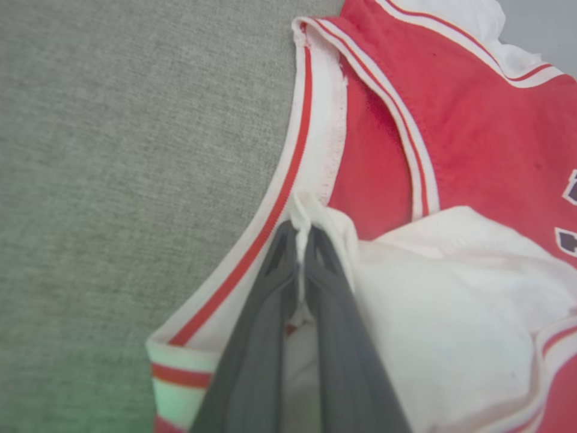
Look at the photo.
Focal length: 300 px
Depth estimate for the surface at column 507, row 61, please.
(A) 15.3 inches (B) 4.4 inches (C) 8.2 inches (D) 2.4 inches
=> C
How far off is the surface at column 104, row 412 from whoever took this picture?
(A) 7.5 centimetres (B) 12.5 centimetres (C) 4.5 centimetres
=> A
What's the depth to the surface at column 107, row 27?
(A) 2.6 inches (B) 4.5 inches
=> B
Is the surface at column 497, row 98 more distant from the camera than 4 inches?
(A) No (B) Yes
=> B
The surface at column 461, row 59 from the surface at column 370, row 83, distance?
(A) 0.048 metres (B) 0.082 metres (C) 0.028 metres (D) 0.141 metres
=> B
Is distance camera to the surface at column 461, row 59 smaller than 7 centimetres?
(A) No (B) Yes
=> A
